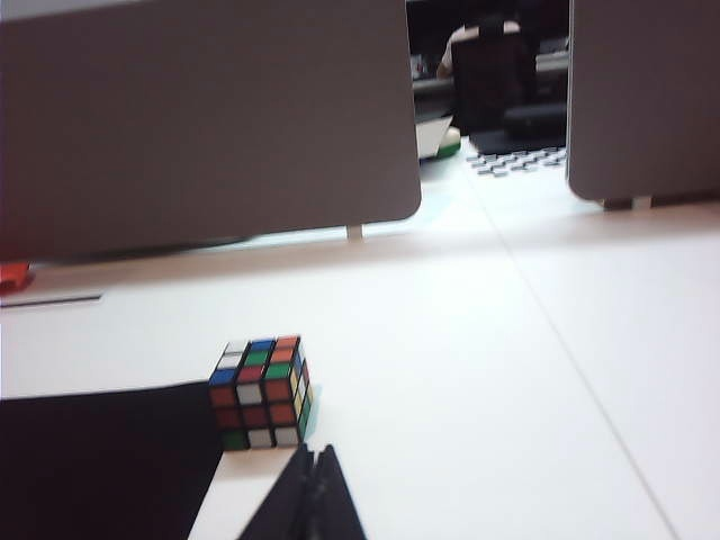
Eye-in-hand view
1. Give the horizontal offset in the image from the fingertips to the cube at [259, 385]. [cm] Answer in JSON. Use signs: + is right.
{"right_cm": -6.6}
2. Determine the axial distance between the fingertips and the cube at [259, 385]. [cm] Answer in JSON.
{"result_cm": 18.5}
